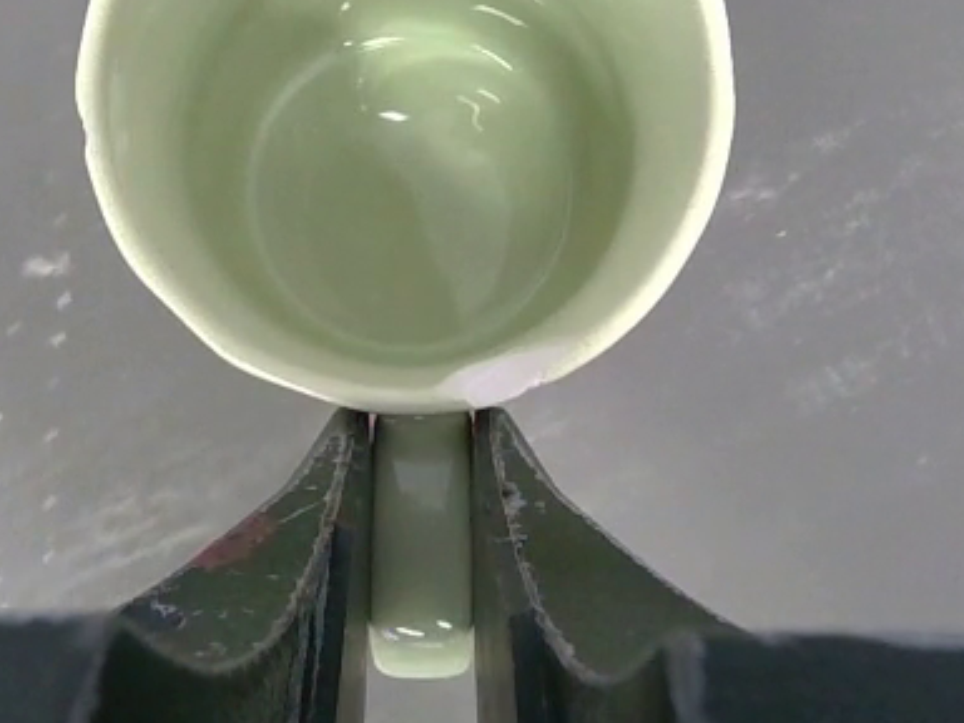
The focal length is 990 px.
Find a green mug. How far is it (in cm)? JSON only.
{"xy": [407, 74], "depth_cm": 16.5}
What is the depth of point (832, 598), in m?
0.266
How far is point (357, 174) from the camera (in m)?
0.166
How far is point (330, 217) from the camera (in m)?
0.165
